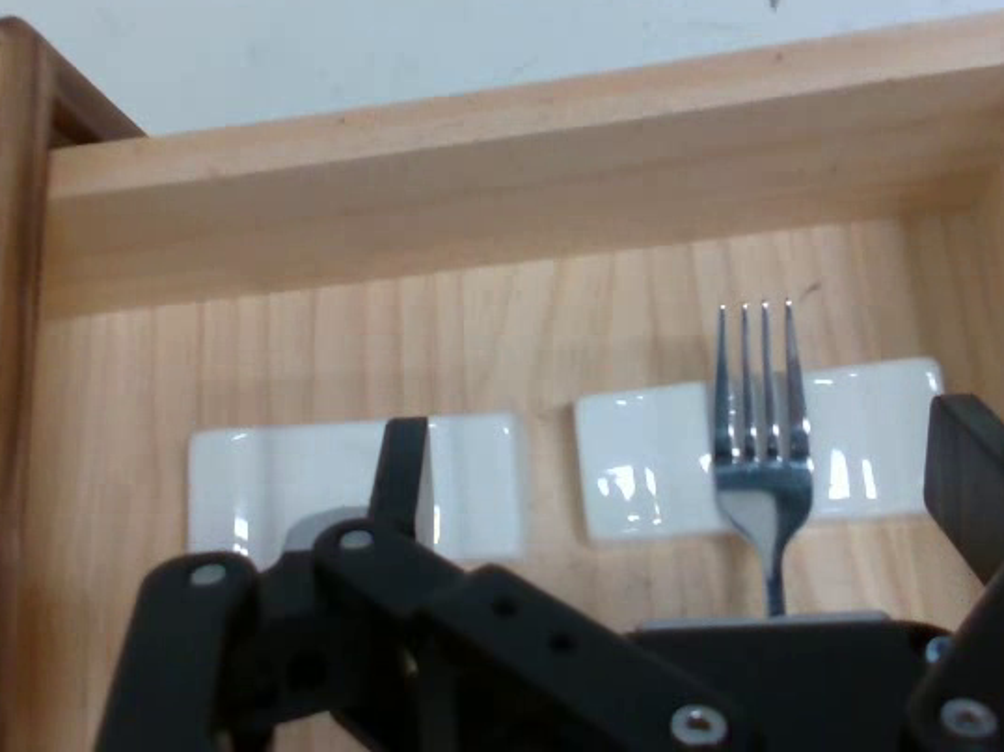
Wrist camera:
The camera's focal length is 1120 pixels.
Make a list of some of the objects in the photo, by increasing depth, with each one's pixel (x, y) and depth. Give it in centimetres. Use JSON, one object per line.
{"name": "silver metal fork", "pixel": [762, 484], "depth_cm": 31.0}
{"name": "white ceramic rectangular dish", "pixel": [645, 458], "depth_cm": 32.0}
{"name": "white ceramic rectangular dish", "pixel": [259, 494], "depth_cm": 33.8}

